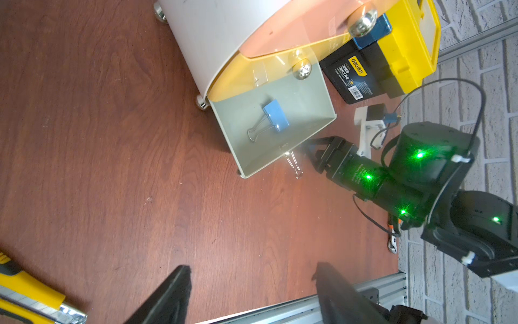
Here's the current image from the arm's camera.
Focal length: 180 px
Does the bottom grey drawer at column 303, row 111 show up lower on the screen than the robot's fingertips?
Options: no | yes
no
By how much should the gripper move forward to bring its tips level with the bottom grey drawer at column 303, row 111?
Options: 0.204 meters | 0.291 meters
0.291 meters
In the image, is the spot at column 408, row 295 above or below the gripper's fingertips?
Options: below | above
below
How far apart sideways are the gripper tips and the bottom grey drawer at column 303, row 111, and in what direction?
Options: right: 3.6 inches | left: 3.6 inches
right: 3.6 inches
